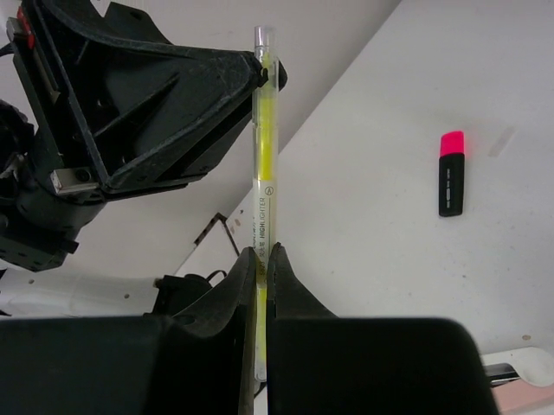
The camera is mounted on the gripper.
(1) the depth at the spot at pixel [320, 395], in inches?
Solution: Around 1.1 in
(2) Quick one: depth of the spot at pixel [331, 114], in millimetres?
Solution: Around 633 mm
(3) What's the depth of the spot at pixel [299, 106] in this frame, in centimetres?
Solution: Around 71.6 cm
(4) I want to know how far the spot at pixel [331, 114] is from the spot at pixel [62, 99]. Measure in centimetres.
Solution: Around 53.1 cm
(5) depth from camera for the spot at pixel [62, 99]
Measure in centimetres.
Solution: Around 15.7 cm
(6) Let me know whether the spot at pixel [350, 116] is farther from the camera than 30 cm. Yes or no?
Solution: Yes
